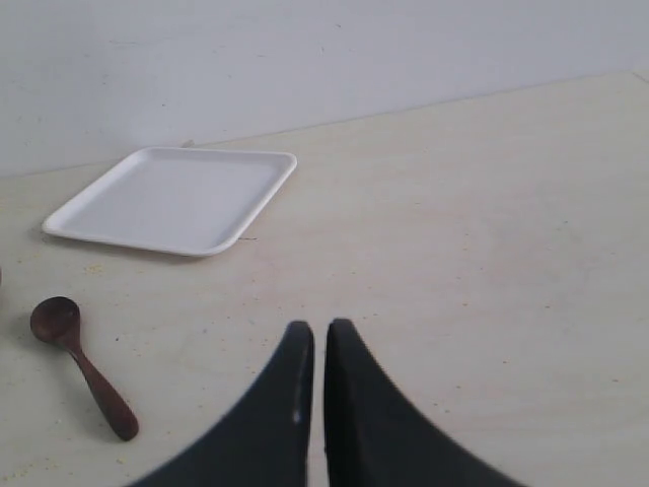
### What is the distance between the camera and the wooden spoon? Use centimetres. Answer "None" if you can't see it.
38.9 cm

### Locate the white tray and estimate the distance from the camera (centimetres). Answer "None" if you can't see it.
173,198, 58.9 cm

